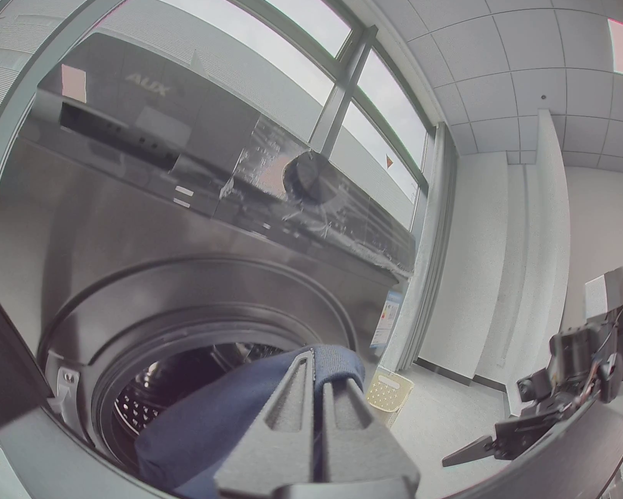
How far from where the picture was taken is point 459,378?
5.443 ft

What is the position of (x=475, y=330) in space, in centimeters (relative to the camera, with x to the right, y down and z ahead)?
(180.1, 89.0, 171.7)

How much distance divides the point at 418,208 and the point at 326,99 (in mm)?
1482

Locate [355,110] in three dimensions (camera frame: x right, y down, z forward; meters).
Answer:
(0.326, -1.042, 1.299)

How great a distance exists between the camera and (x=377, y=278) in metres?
0.310

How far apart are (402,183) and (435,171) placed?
1.667ft

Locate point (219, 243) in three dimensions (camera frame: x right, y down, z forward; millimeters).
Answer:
(-82, -5, 169)

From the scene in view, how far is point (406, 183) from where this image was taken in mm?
1887

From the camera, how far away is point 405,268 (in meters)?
0.351

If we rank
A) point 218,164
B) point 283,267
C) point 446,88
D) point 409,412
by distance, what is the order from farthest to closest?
point 446,88 > point 409,412 > point 283,267 > point 218,164

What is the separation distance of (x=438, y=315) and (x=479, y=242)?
991 mm

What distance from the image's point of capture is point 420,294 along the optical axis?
5.671 feet

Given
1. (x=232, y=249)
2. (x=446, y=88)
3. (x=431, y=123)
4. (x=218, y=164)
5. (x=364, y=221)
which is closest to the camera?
(x=218, y=164)

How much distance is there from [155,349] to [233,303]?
88 mm

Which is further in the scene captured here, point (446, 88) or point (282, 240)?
point (446, 88)

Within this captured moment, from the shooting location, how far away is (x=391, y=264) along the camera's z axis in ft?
1.050

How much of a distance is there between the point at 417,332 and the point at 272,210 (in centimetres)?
220.3

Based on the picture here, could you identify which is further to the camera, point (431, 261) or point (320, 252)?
point (431, 261)

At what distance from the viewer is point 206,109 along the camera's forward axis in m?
0.141

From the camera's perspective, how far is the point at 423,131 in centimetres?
207.1

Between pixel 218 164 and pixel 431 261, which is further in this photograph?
pixel 431 261

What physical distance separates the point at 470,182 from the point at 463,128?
703 millimetres

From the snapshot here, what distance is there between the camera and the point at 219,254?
0.172 meters
